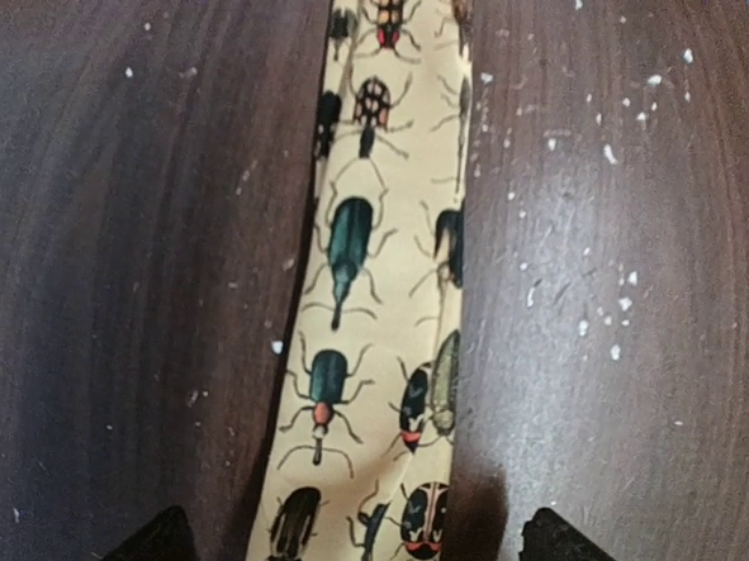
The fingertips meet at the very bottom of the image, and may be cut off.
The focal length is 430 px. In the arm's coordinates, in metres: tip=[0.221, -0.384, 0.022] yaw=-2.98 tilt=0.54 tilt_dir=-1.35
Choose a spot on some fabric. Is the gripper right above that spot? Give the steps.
Fabric: at (347, 528)
Going straight down, the gripper lands at: (359, 537)
Gap right in the picture ≈ -0.002 m
Gap up in the picture ≈ 0.006 m
Picture right, in the arm's axes = (cos(yaw), sin(yaw)) = (cos(-2.98), sin(-2.98)) = (-0.987, -0.161)
Picture up, in the arm's axes = (-sin(yaw), cos(yaw)) = (0.161, -0.987)
Move = gap right · picture right + gap up · picture up = -0.002 · (-0.987, -0.161) + 0.006 · (0.161, -0.987) = (0.003, -0.006) m
New position = tip + move = (0.221, -0.384) + (0.003, -0.006) = (0.224, -0.390) m
Distance to move = √(0.003² + (-0.006)²) = 0.007 m
Lined up (within 0.02 m)? 0.007 < 0.02, so yes
